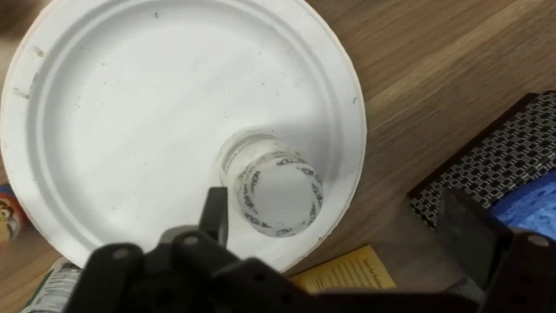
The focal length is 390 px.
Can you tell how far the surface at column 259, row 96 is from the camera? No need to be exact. 25 cm
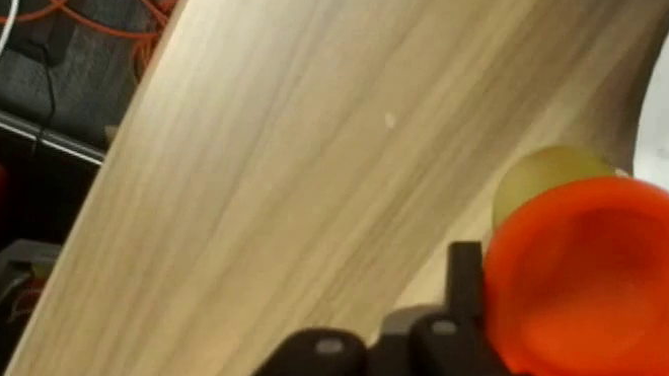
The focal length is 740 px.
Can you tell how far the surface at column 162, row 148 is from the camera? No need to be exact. 27 cm
